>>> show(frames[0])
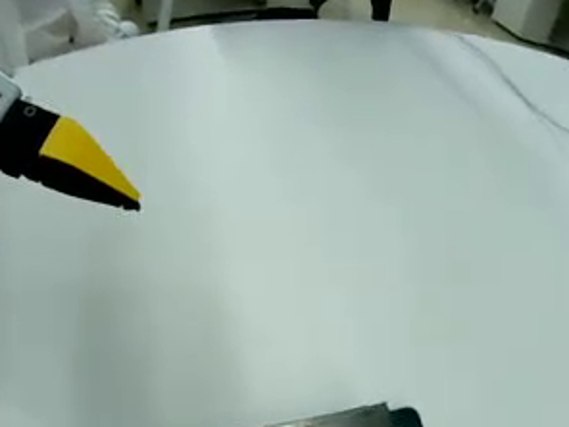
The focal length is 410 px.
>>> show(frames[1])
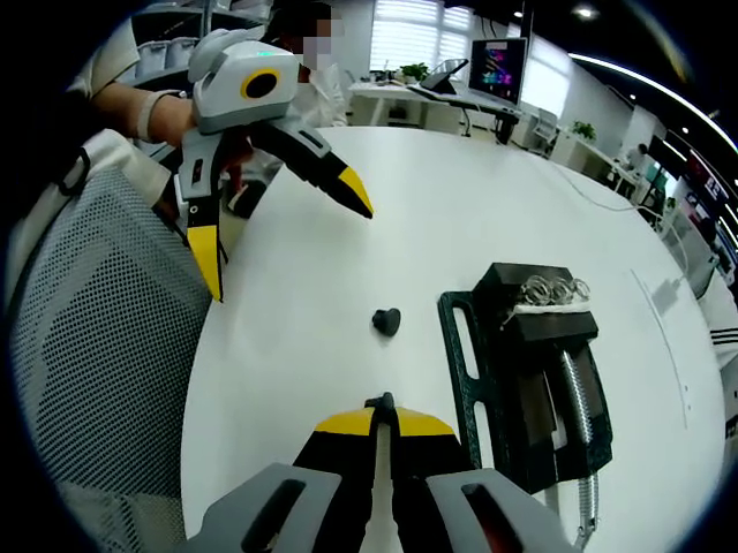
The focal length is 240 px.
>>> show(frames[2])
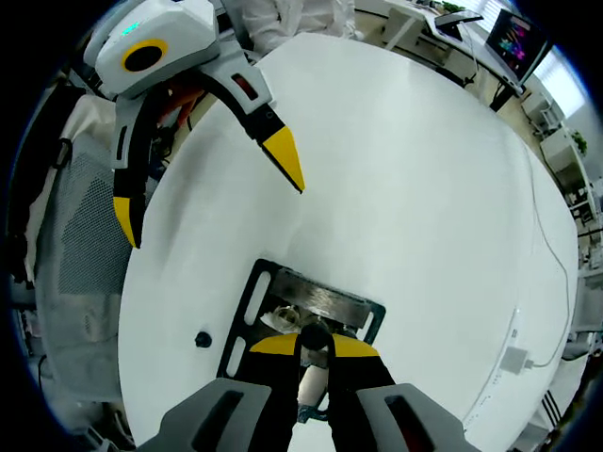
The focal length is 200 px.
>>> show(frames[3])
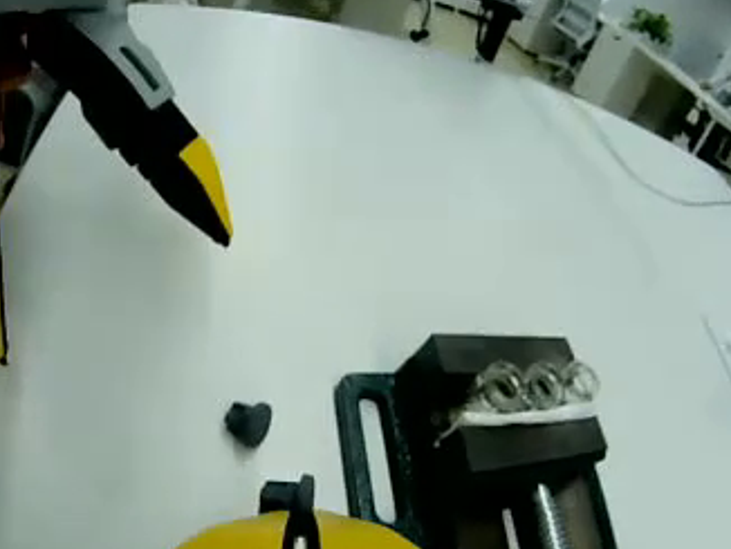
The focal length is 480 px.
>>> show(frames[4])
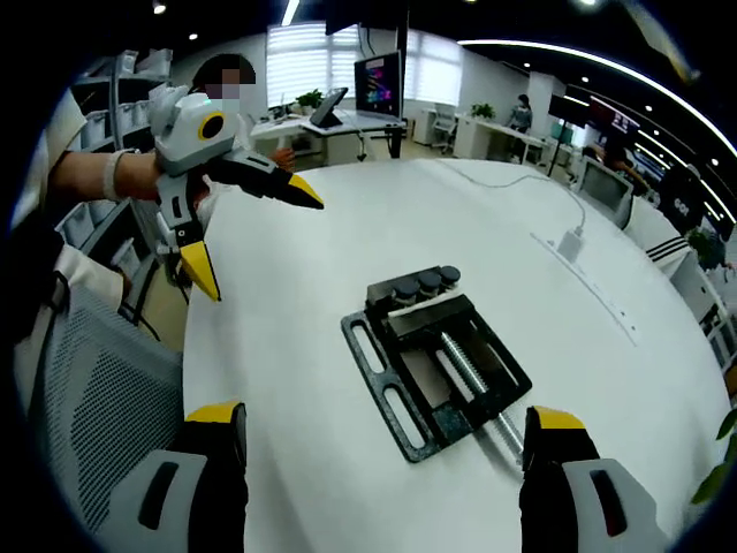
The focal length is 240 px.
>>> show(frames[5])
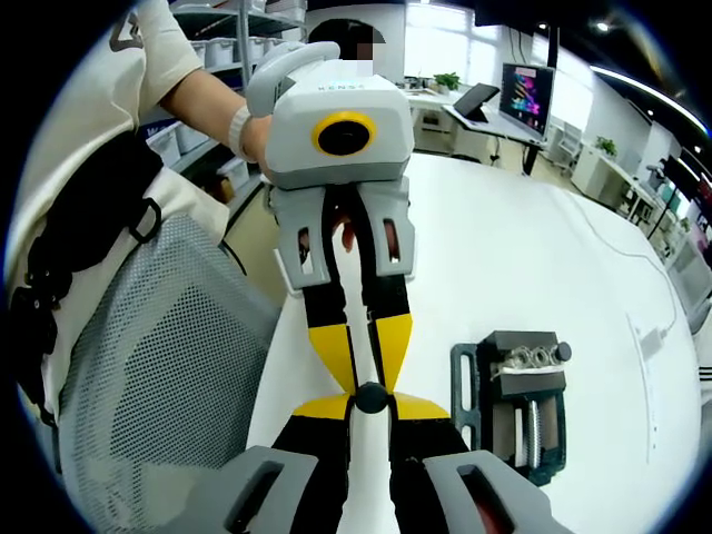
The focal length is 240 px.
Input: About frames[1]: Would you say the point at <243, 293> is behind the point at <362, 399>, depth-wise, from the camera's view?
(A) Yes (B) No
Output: A
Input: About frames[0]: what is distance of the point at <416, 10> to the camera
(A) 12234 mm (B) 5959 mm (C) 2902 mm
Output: C
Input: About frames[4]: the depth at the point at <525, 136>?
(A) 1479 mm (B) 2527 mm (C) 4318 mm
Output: B
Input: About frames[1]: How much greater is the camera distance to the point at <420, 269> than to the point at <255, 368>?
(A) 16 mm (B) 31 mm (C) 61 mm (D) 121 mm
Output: C
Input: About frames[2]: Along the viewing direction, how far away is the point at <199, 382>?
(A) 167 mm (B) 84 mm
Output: A
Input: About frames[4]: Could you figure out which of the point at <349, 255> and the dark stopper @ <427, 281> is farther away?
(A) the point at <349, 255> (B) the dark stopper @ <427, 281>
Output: A
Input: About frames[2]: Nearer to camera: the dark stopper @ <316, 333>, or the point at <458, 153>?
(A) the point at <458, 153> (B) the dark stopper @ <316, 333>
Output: B
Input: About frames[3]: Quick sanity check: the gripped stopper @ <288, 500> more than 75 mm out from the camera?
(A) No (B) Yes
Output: B
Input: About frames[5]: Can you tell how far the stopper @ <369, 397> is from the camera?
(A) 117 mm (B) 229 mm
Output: A
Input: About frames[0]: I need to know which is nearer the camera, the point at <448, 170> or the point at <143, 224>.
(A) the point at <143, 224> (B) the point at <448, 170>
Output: A
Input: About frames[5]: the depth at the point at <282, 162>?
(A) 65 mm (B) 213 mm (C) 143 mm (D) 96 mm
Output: D
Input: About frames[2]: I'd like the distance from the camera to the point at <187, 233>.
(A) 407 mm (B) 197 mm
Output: B
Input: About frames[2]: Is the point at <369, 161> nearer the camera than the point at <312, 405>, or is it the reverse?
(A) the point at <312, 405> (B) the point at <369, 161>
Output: A
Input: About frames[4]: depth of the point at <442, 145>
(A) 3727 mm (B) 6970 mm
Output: A
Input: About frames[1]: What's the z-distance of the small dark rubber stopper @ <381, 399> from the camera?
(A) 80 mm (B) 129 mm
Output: B
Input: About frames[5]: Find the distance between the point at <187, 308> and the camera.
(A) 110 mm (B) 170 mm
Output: B
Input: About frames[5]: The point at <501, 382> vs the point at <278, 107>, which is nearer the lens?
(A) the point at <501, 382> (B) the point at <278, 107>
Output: B
